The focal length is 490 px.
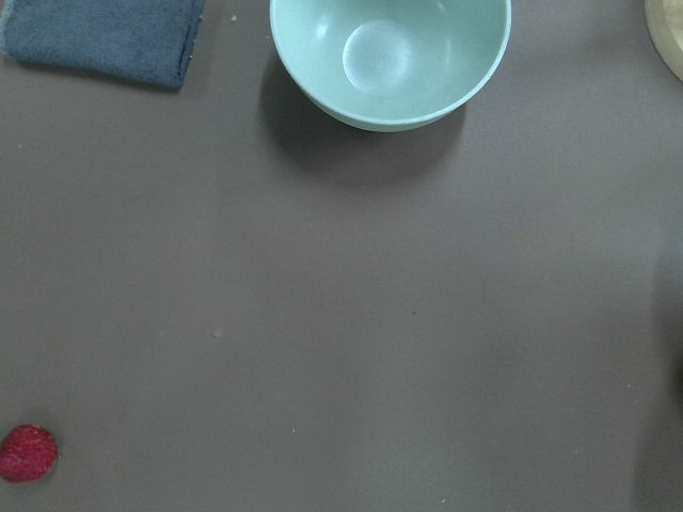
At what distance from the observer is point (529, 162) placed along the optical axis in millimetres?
323

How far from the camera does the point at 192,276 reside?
0.32 m

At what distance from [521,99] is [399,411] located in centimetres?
21.8

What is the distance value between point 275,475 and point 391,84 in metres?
0.26

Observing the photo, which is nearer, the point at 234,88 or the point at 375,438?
the point at 375,438

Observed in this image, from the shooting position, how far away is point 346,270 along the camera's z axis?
0.32 metres

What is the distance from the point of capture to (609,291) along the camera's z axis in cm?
31.4

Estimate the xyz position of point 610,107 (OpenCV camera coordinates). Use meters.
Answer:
(0.178, -0.098, 0.327)

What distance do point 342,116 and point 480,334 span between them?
0.16 metres

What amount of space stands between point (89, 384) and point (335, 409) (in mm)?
155

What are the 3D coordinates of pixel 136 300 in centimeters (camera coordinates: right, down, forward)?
(-13.2, 2.9, 31.4)

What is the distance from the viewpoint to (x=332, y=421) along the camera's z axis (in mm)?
305

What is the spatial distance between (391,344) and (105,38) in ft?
0.89

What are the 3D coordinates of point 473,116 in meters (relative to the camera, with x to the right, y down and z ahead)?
(0.086, -0.091, 0.327)

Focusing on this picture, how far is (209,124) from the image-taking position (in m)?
0.33

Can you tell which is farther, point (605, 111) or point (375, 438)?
point (605, 111)

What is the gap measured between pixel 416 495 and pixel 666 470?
0.15 m

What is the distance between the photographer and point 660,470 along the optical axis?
0.30 meters

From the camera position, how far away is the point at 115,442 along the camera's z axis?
30.4 cm

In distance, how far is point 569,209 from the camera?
0.32 meters

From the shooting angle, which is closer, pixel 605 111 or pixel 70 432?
pixel 70 432
